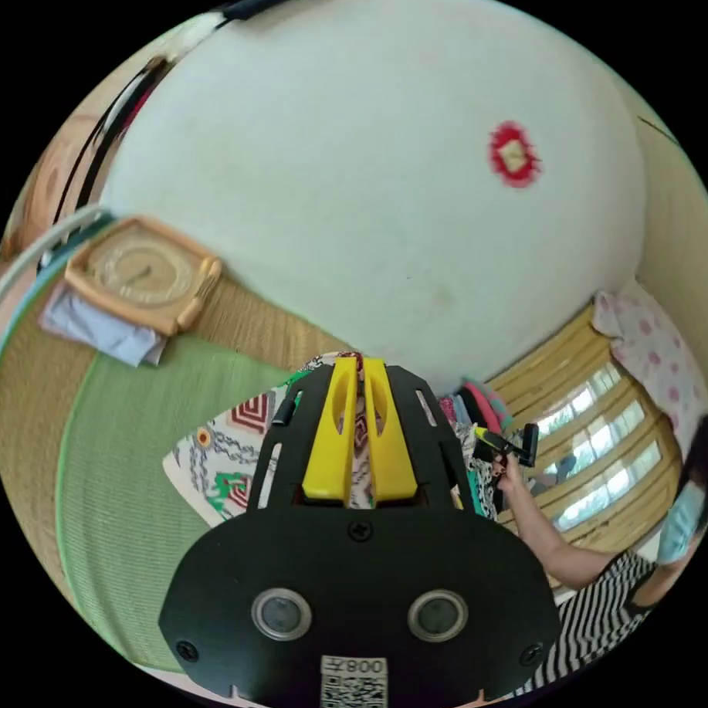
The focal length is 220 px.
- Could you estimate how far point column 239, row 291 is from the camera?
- 662 millimeters from the camera.
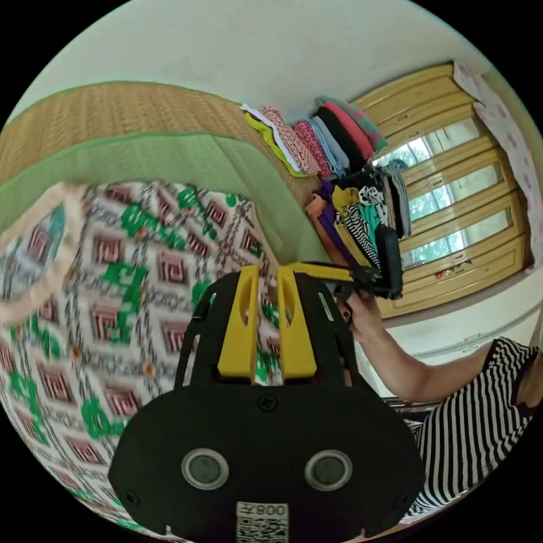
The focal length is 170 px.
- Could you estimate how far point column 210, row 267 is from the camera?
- 228 millimeters from the camera.
